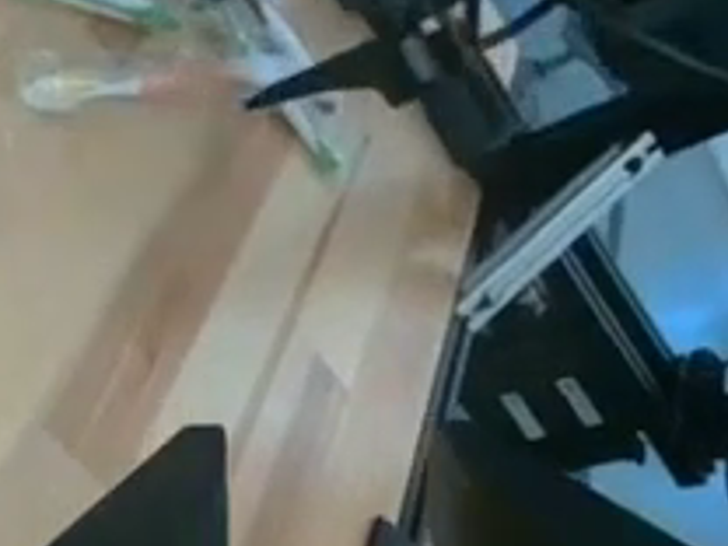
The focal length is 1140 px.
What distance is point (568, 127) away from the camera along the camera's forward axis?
0.686 m

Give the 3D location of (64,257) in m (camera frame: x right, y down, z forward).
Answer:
(-0.107, -0.006, 0.394)

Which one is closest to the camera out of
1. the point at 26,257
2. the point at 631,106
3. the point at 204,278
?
the point at 26,257

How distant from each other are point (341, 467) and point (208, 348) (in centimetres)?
9.1

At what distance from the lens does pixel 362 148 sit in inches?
23.83

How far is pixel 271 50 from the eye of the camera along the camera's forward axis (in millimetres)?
552

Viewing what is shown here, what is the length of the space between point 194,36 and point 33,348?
19.3 centimetres

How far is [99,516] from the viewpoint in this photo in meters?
0.081

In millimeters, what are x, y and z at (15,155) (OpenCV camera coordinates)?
(-123, -42, 390)

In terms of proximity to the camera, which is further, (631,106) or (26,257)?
(631,106)

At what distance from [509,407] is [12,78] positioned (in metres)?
0.499

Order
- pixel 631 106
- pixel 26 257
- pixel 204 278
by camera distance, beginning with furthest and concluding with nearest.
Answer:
pixel 631 106, pixel 204 278, pixel 26 257

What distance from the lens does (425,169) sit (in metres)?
0.660

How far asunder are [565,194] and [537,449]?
23.0 cm

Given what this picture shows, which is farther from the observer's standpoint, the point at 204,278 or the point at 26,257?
the point at 204,278

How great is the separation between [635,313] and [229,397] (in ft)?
1.391

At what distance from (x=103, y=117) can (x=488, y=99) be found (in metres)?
0.332

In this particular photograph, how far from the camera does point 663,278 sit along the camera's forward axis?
3.683 m

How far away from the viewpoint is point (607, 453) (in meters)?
0.815

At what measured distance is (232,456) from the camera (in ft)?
1.435

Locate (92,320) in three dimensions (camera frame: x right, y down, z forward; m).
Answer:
(-0.097, 0.017, 0.397)

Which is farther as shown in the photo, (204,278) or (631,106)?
(631,106)

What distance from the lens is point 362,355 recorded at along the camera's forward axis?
54.0 centimetres
